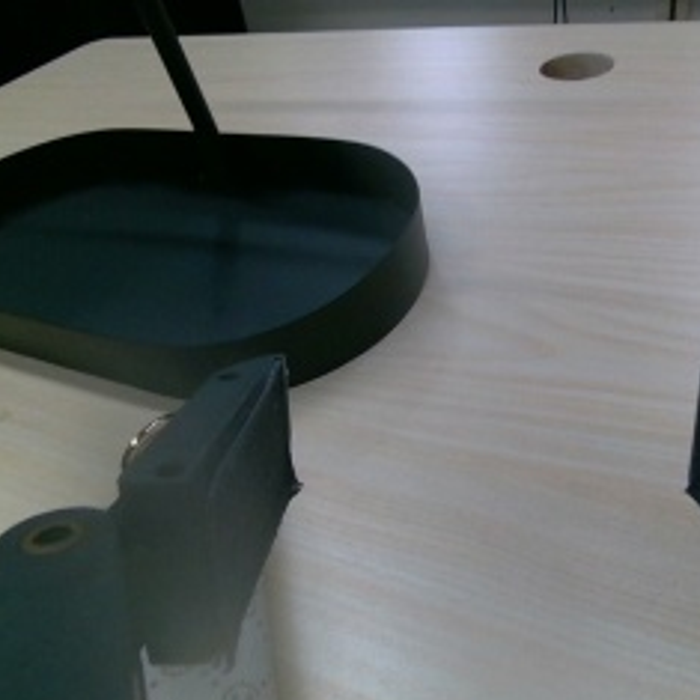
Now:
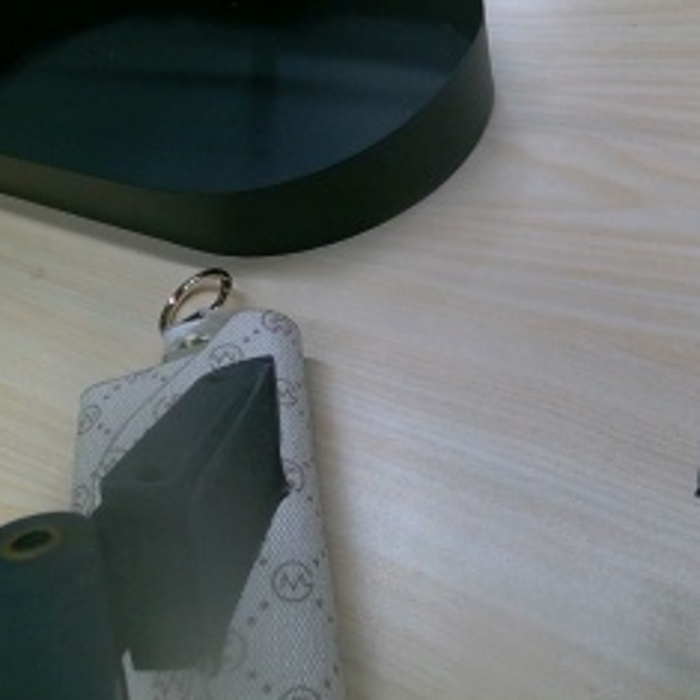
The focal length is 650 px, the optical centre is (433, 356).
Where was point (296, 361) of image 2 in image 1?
hidden
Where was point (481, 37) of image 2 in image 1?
[418, 211]
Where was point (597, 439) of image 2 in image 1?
[518, 562]
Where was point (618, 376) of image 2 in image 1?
[536, 506]
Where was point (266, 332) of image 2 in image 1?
hidden
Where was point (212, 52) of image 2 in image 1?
[181, 217]
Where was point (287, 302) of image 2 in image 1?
hidden
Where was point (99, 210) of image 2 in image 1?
[69, 358]
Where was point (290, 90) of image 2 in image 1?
[251, 253]
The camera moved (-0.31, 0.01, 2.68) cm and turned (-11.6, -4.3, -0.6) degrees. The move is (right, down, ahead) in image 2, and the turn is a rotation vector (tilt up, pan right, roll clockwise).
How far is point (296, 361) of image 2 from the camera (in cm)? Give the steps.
In image 1: hidden, so can't triangulate
Estimated depth ~ 17.5 cm
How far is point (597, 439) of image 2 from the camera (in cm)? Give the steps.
In image 1: (518, 562)
Lens distortion: small
Corrected for the turn = (518, 562) rotated by (11.6, 4.3, 0.6) degrees = (562, 427)
Disparity in x = 562 - 597 = -35 px
Pixels from centre = 562 - 433 = 129 px
Depth = (focal length * move right - pixels from centre * move ahead) / disparity = (650 * (-0.31) - 129 * 2.68) / (-35) = (-201.5 - 345.72) / (-35) = -547.22 / (-35) = 15.6 cm
